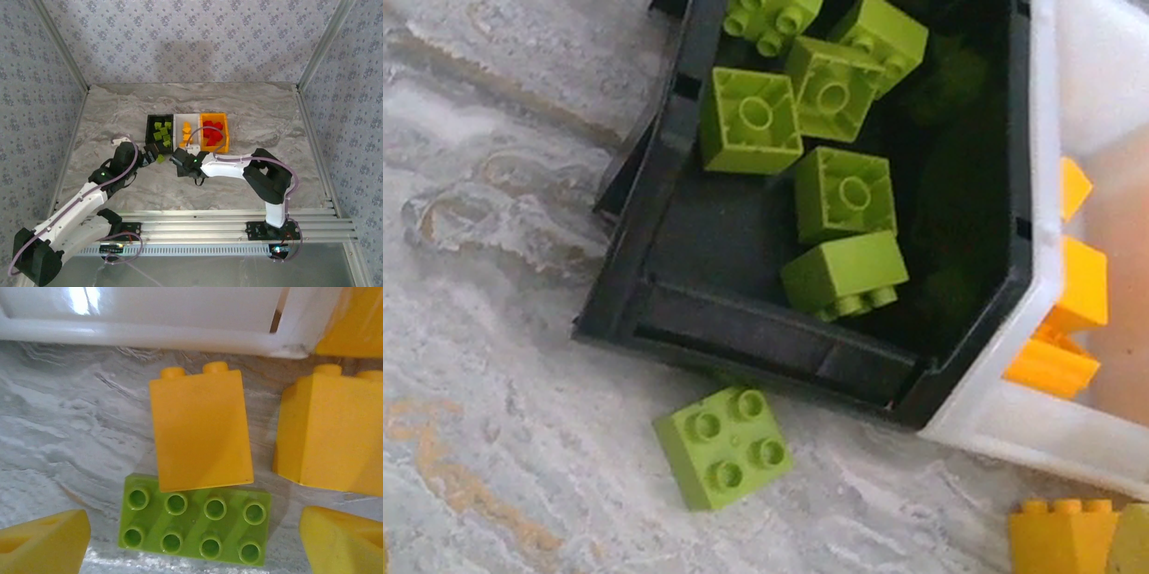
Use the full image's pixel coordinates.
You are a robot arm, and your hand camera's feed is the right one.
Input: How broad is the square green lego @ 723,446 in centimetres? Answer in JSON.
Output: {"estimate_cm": 3.5}
